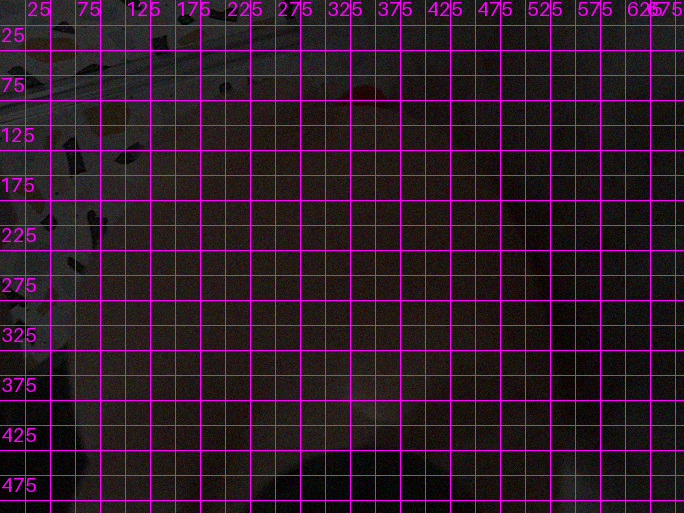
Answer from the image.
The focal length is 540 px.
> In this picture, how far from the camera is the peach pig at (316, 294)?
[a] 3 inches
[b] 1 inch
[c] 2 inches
a
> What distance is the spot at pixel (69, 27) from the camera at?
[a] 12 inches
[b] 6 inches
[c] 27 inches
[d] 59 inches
c
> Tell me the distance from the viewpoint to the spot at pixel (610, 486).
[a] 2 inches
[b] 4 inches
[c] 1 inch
b
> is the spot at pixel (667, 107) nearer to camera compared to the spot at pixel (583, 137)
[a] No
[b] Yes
b
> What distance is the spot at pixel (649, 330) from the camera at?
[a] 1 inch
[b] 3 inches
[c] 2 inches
b
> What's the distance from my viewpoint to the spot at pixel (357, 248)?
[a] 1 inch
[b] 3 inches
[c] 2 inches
b
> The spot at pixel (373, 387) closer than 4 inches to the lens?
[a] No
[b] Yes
b
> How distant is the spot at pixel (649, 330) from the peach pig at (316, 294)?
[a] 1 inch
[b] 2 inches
b
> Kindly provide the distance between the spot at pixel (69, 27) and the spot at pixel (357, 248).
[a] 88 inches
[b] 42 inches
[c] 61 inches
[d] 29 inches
d
